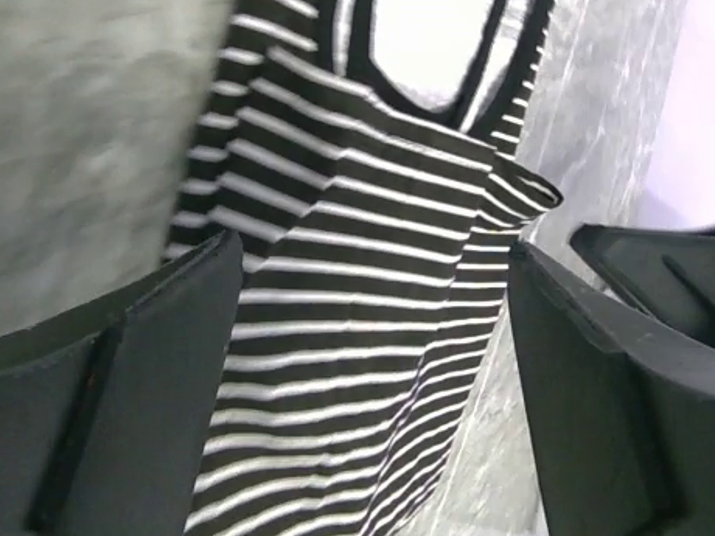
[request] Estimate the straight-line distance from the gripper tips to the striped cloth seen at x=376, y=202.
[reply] Around 0.06 m to the striped cloth seen at x=376, y=202.
